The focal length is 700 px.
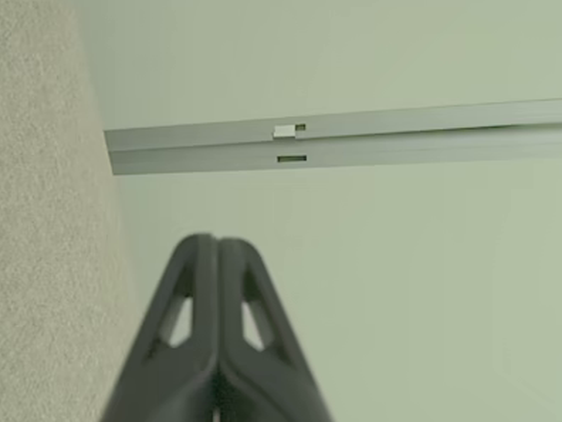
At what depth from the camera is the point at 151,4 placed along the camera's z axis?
0.702 m

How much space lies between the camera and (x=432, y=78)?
0.753m

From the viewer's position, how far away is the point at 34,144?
307 mm

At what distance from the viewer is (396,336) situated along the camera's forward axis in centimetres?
92.9

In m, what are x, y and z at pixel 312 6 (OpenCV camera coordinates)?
(0.032, -0.203, 0.708)

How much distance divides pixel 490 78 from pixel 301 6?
0.689 ft

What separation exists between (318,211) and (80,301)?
508 millimetres

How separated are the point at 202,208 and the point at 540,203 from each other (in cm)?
38.2

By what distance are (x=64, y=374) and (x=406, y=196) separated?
1.848 ft

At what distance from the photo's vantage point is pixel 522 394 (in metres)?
0.963

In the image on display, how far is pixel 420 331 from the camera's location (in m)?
0.921

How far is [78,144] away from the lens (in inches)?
14.61

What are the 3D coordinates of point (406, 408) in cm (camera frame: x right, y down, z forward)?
(17.4, 27.6, 99.1)

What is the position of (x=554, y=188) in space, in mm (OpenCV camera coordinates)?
(299, -24, 808)

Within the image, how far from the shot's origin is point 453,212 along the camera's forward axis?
2.723ft

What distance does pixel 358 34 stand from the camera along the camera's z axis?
724mm

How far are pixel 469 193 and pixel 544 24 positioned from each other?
0.644 ft

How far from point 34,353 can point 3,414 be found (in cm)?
3.7
